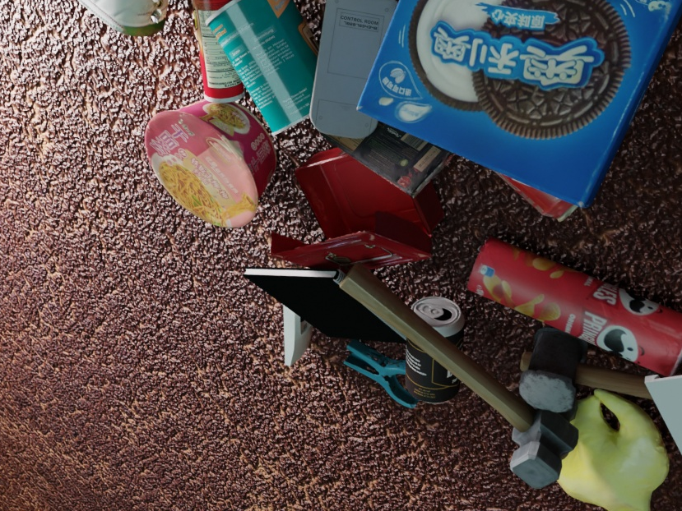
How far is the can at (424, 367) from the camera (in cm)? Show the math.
Endpoints: (438, 296), (430, 403)
Real size ≈ 13.6 cm
Apparent size = √((438 - 430)² + (403 - 296)²) = 107 px
Focal length ≈ 750 px
Depth = focal length × real size / apparent size = 750 × 13.6 / 107 = 95.3 cm
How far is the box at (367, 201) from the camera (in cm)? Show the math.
Endpoints: (270, 238), (430, 238)
Real size ≈ 19.0 cm
Apparent size = 430 - 270 = 160 px
Depth = focal length × real size / apparent size = 750 × 19.0 / 160 = 89.1 cm
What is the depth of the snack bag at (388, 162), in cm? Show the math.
Endpoints: (325, 134), (417, 194)
Real size ≈ 11.9 cm
Apparent size = √((417 - 325)² + (194 - 134)²) = 110 px
Depth = focal length × real size / apparent size = 750 × 11.9 / 110 = 81.1 cm
